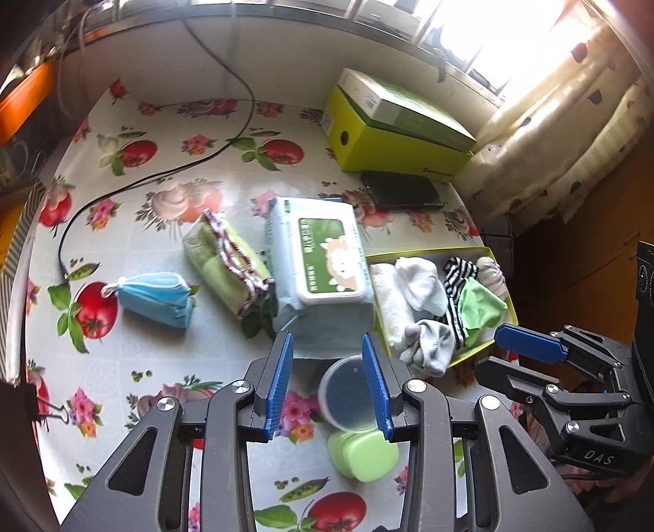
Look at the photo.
(1) The point at (188, 356) and the point at (523, 188): which of them is farther from the lens?
Solution: It's the point at (523, 188).
(2) Could you estimate how far the point at (246, 385) is from the camera? Roughly is fine.
Solution: 8 cm.
(3) Give the 3D distance separating the point at (150, 135) and the point at (261, 398). Roughly is fine.
Solution: That's roughly 46 cm.
